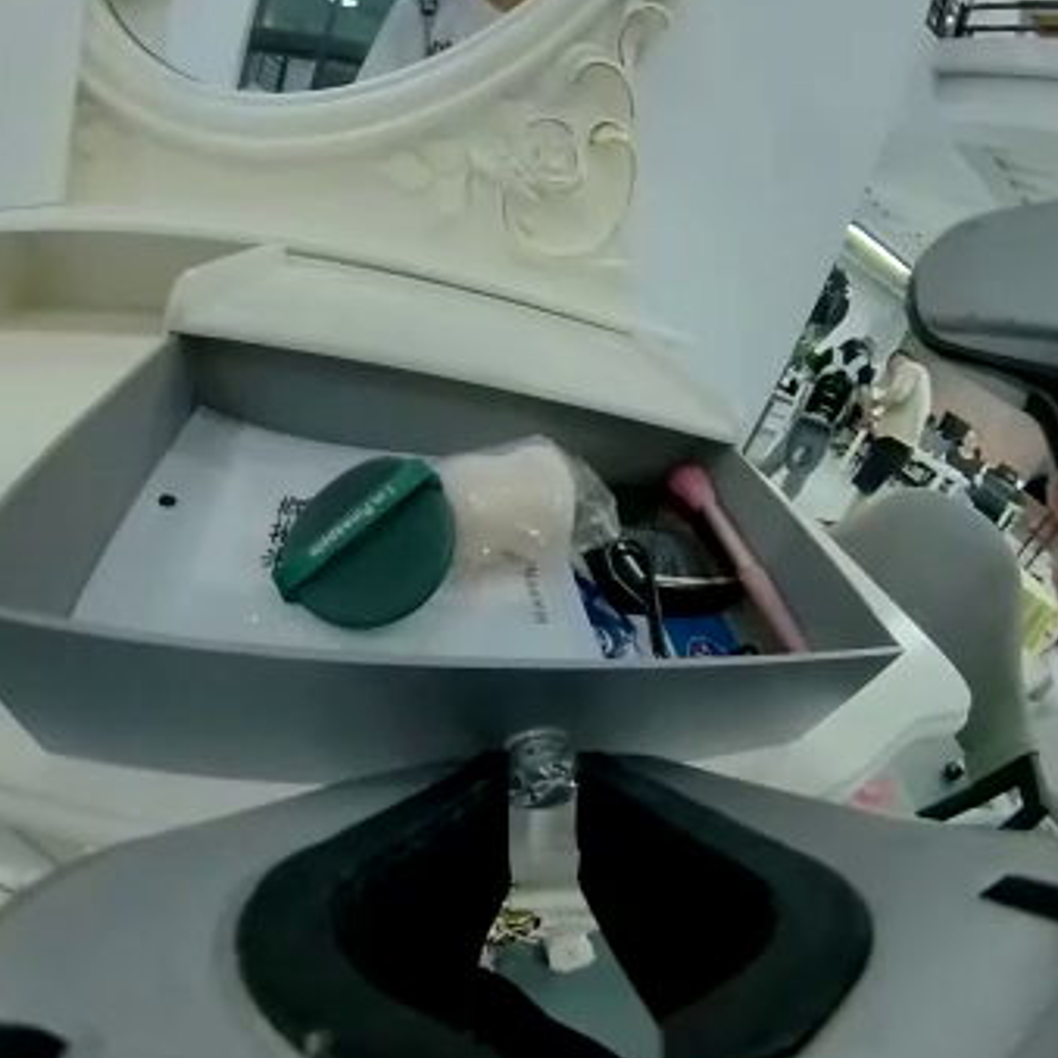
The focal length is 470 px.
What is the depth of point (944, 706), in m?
0.204
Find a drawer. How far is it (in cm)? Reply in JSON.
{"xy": [416, 666], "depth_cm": 9.6}
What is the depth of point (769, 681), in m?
0.120
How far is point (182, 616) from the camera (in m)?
0.121
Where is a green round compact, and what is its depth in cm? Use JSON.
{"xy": [363, 547], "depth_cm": 13.6}
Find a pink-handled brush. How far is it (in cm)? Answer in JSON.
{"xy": [744, 560], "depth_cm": 18.3}
